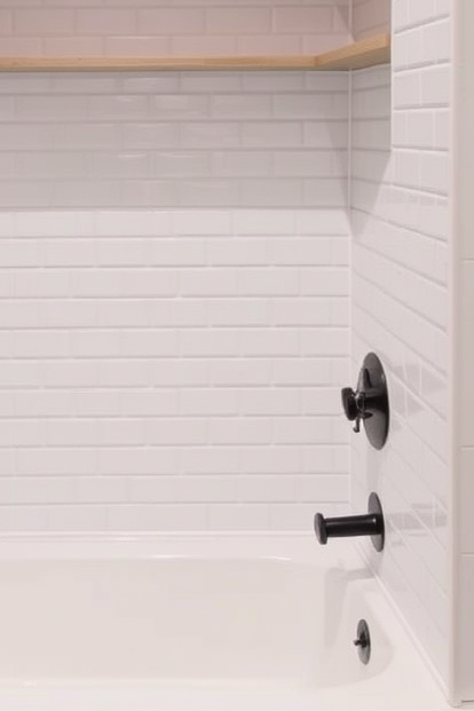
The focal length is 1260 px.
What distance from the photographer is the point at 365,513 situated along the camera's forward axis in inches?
116

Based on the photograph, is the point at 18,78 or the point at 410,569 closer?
the point at 410,569

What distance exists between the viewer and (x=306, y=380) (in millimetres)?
3213

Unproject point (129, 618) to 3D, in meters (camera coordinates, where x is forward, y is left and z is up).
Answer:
(3.05, 0.26, -0.63)

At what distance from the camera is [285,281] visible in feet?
10.4

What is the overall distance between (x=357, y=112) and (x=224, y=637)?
4.28 feet

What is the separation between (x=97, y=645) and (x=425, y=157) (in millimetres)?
1455

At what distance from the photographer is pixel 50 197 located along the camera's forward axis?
3107mm

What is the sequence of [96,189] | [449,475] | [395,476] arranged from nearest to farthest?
[449,475]
[395,476]
[96,189]

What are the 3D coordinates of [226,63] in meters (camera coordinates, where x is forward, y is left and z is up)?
(2.89, 0.02, 0.68)

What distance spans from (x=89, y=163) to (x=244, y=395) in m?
0.70

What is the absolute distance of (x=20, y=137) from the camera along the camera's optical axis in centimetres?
308

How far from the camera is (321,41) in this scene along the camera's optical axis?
313cm

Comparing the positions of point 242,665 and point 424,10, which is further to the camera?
point 242,665

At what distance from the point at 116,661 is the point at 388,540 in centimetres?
78

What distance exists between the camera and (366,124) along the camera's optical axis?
2.98 meters

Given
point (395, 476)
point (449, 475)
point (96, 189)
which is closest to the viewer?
point (449, 475)

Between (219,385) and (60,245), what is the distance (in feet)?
1.76

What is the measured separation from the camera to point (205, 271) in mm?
3161

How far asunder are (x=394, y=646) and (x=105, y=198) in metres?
1.30

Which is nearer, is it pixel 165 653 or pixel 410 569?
pixel 410 569

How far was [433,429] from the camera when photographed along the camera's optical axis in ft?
7.63

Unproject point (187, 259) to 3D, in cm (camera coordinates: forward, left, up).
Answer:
(315, 13, 24)
